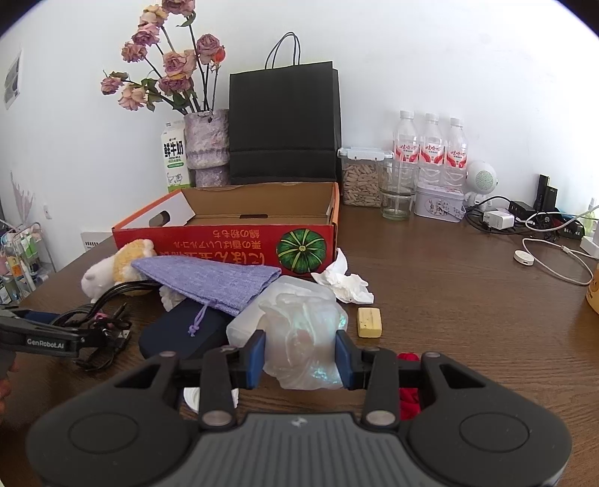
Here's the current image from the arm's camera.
Question: Say the depth of point (x=275, y=402).
Answer: About 0.191 m.

Question: Estimate the distance between the camera and point (x=365, y=103).
Answer: About 0.567 m.

Question: Which sits in front relative to the camera, point (x=245, y=35) or point (x=115, y=277)?
Answer: Point (x=115, y=277).

Question: From where the camera sits, does point (x=96, y=369) lie nearer than point (x=108, y=292)? Answer yes or no.
Answer: Yes.

Question: Camera distance of point (x=476, y=334)?
Answer: About 0.236 m.

Question: Tell me how far it is between point (x=365, y=103) and point (x=275, y=402).
Answer: About 0.649 m.

